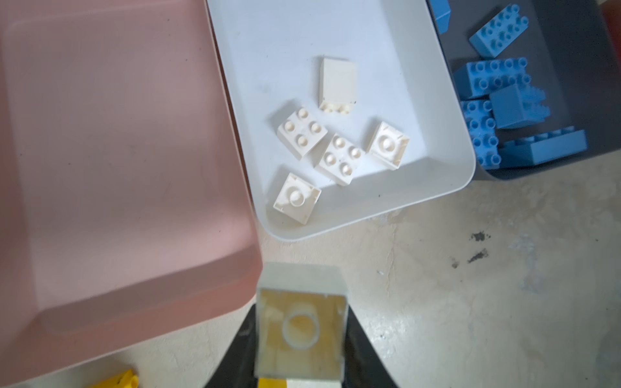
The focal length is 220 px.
Input: To pick up the cream white lego at (300,132), how wide is it across in centimetres?
Output: 3.3cm
Input: how far the cream white lego at (300,132) from the white tray at (277,37)
Use centimetres.
Output: 10.1cm
